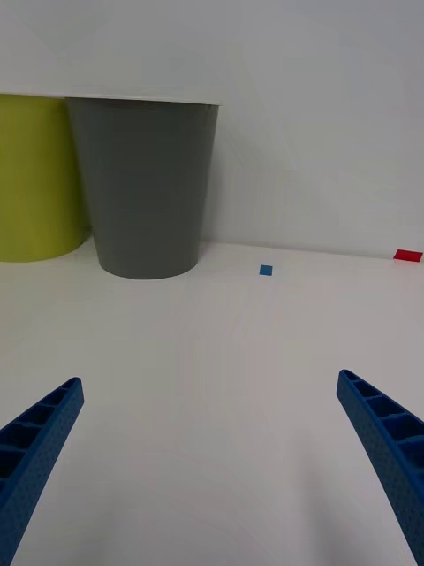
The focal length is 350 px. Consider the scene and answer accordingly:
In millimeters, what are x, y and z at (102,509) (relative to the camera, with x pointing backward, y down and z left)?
(-209, 137, 64)

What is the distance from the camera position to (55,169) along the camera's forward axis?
491 millimetres

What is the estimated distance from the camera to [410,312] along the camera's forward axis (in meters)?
0.45

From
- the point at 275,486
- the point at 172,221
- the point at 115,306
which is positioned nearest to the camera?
the point at 275,486

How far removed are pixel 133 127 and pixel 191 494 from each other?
14.18 inches

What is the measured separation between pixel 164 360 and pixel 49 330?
0.14 m

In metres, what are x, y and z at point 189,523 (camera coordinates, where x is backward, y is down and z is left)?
(-0.204, 0.142, 0.011)

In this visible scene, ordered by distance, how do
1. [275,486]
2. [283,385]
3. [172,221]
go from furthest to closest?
[172,221] → [283,385] → [275,486]

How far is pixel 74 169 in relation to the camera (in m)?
0.52

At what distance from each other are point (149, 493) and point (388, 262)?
0.55 meters

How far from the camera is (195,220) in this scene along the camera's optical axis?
0.50m

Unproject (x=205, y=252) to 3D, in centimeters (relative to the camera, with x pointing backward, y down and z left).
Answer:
(-59.9, -5.7, 0.5)

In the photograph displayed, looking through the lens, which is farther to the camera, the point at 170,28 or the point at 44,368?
the point at 170,28

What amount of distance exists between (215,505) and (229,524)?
14 mm

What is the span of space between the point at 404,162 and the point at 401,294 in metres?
0.21

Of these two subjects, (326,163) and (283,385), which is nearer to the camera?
(283,385)

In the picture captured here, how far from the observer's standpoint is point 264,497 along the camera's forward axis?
22.1 cm

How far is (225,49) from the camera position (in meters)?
0.50

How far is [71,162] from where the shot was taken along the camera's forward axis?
1.687 ft

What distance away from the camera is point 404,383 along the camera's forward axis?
12.74 inches

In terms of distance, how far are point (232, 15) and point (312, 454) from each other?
55.6 cm

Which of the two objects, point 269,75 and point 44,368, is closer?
point 44,368

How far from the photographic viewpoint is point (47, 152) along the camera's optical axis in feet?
1.55
